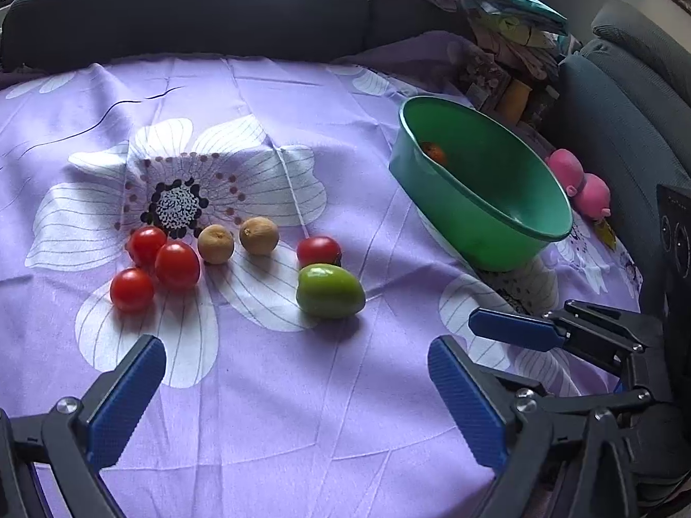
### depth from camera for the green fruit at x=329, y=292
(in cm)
18cm

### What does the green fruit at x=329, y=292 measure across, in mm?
43mm

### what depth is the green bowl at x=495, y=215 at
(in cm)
19cm

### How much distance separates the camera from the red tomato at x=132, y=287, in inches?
7in

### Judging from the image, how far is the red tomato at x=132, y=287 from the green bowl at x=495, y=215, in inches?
9in

